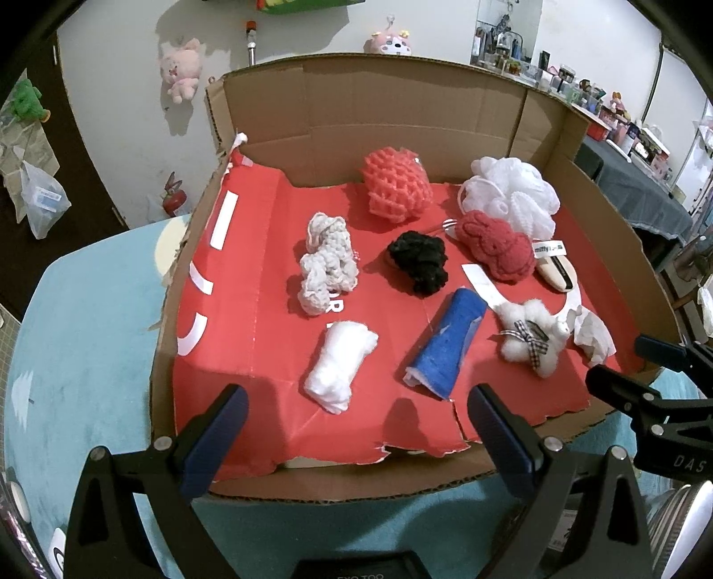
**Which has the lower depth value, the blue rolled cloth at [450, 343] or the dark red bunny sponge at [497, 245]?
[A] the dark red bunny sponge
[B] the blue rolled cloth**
B

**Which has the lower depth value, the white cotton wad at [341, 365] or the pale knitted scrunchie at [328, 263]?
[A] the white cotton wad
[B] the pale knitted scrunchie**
A

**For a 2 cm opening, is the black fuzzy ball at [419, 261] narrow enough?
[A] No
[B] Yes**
A

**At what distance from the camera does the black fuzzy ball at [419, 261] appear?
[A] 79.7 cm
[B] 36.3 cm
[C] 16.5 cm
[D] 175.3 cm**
C

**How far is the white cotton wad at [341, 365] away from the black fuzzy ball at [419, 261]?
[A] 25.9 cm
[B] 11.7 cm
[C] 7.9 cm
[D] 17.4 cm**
C

